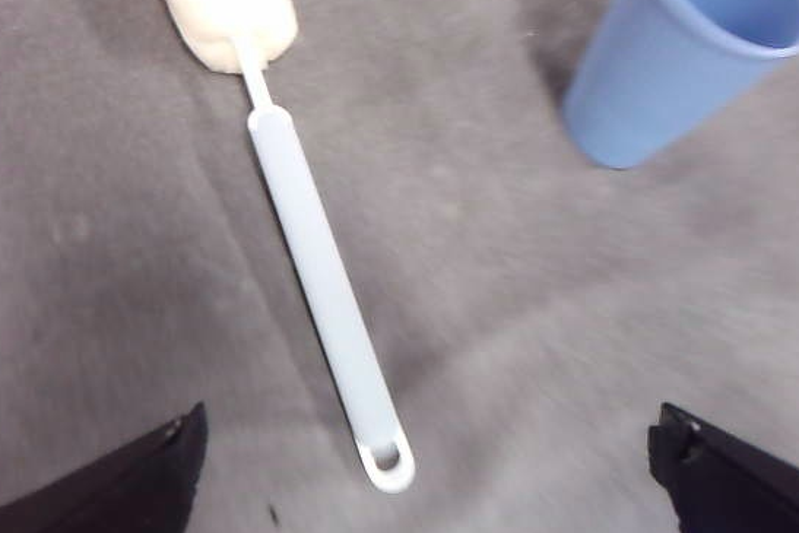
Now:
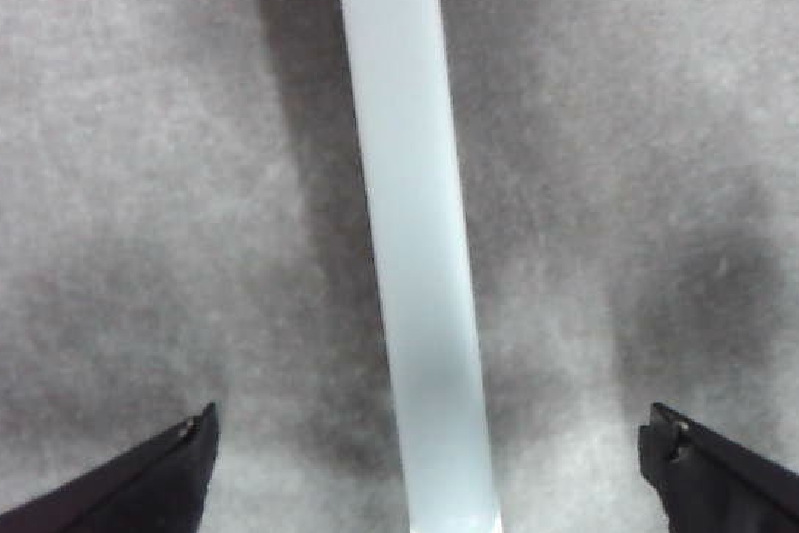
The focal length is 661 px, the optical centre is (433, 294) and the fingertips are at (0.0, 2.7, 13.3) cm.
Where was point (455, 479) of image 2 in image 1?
[373, 405]
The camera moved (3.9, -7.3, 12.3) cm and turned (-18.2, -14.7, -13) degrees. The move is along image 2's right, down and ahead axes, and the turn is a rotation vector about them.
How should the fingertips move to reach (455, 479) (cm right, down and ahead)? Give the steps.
In image 1: (373, 405)
Lens distortion: small
With the camera's turn undone = (373, 405) rotated by (18.2, 14.7, 13) degrees = (544, 197)
Disparity in y = 197 − 479 = -282 px
Pixels from centre = 197 − 294 = -97 px
Depth = (focal length × move down − pixels from centre × move ahead) / disparity = (661 × (-7.3) − (-97) × 12.3) / (-282) = (-4825.3 − (-1193.1)) / (-282) = -3632.2 / (-282) = 12.9 cm
Right of the camera = (x − centre x) × depth / focal length = (455 − 433) × 12.9 / 661 = 0.4 cm
Down from the camera = (y − centre y) × depth / focal length = (479 − 294) × 12.9 / 661 = 3.6 cm
Offset = (right, down, depth) − fingertips = (0.4, 3.6, 12.9) − (0.0, 2.7, 13.3) = (0.4, 0.9, -0.4) cm
Between the fingers? yes
